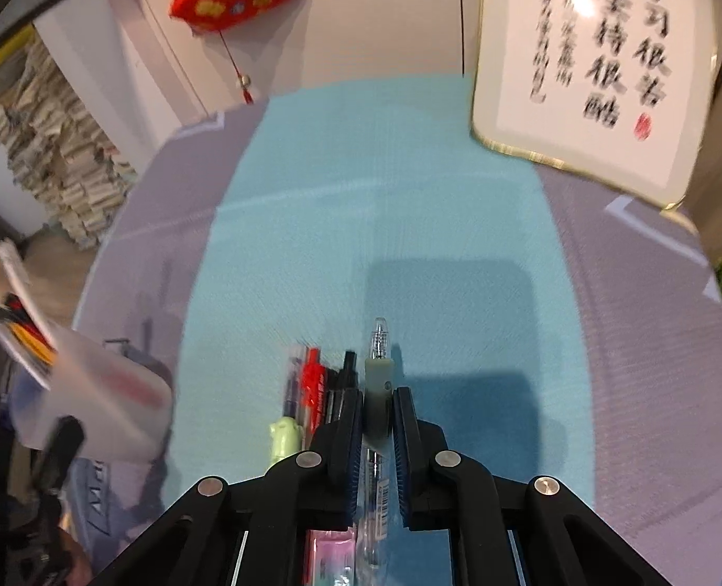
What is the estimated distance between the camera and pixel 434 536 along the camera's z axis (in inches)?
4.63

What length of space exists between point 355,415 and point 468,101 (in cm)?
29.3

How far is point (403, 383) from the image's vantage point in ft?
0.52

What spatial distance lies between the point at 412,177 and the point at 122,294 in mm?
264

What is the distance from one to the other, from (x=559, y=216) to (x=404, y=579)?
0.23 m

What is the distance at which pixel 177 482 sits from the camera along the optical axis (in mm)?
151

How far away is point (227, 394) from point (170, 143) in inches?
14.47

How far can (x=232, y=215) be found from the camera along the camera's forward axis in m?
0.24

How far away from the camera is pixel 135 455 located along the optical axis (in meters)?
0.14

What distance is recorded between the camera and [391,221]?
20.5 centimetres

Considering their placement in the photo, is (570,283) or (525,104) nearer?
(570,283)

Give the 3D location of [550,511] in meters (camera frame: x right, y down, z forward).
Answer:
(0.041, 0.048, 0.050)

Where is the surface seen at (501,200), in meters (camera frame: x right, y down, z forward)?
(0.093, -0.064, 0.197)

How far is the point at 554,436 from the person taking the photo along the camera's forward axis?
0.13 m

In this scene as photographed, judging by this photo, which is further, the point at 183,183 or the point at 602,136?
the point at 183,183

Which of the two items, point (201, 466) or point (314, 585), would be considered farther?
point (201, 466)

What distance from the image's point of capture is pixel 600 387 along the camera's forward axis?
132 mm
